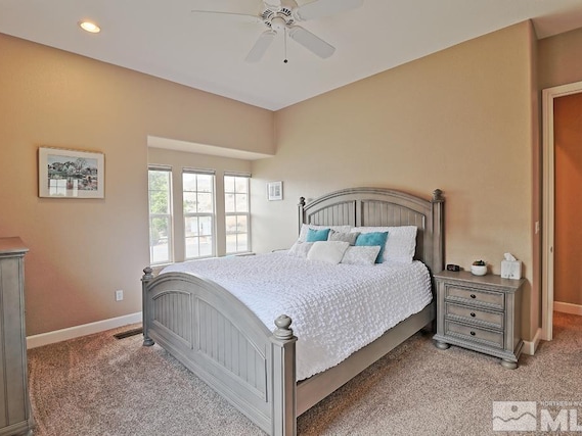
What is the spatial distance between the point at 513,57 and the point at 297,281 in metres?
2.82

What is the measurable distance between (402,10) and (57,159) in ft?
11.6

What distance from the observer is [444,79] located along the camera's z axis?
3.27 meters

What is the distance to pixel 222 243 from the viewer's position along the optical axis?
17.1 ft

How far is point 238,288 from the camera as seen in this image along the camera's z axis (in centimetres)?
218

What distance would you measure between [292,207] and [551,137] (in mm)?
3248

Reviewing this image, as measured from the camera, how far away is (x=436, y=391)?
225 cm

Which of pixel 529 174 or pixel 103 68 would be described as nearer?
pixel 529 174

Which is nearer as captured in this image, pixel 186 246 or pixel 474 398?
pixel 474 398

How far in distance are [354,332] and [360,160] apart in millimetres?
2465

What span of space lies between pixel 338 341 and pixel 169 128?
10.8 ft

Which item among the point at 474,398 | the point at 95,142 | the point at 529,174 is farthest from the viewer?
the point at 95,142

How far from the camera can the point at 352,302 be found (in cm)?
225

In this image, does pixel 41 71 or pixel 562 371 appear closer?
pixel 562 371

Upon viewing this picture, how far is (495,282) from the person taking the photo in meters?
2.71

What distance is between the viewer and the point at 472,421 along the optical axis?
6.35ft

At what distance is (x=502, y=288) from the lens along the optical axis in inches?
103

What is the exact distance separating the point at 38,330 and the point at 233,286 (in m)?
2.33

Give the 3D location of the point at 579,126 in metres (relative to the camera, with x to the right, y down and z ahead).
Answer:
(3.46, -1.10, 3.74)

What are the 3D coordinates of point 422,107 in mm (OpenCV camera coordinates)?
(1466, -1228, 3453)

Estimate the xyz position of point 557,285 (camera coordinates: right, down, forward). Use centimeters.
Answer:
(340, 86, 396)

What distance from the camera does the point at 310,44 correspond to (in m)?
2.57

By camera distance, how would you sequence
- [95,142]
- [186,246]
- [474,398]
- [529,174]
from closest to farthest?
[474,398] < [529,174] < [95,142] < [186,246]
